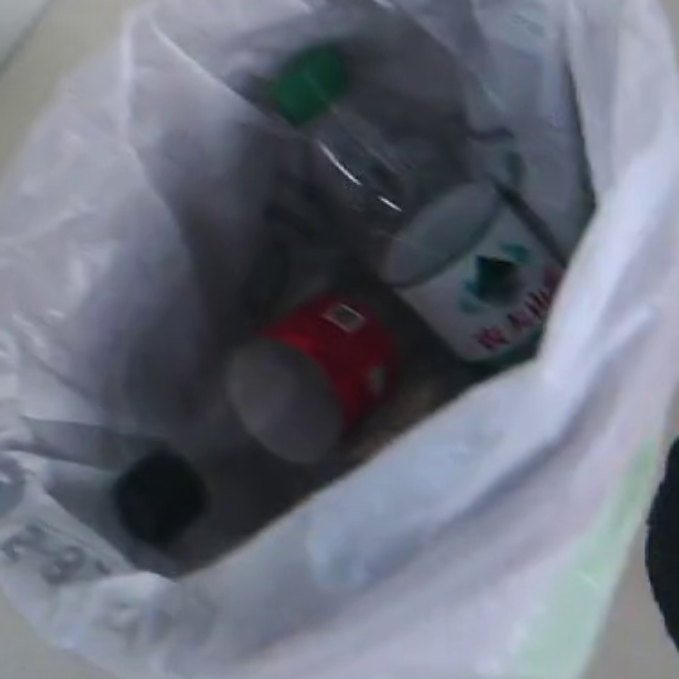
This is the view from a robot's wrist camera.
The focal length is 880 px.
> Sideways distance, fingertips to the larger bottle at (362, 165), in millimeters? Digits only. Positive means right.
26
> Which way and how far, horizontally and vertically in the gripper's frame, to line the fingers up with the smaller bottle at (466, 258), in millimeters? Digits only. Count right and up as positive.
67, -52
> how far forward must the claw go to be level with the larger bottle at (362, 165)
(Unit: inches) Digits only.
10.8
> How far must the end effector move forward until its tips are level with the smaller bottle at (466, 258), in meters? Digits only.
0.239
